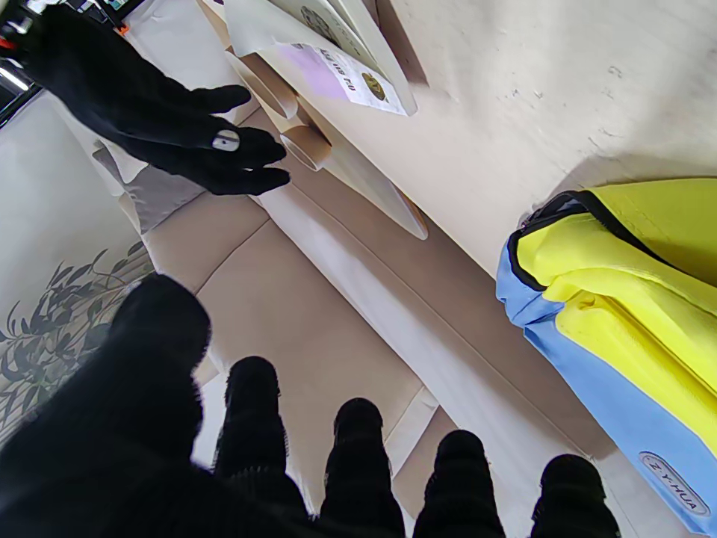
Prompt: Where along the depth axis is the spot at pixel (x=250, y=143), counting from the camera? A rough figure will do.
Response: ~329 mm

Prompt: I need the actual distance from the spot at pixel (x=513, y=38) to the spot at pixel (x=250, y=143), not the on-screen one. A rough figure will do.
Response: ~207 mm

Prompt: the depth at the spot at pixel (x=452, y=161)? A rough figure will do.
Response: ~370 mm

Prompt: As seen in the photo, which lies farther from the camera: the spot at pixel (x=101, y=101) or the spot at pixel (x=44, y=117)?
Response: the spot at pixel (x=44, y=117)

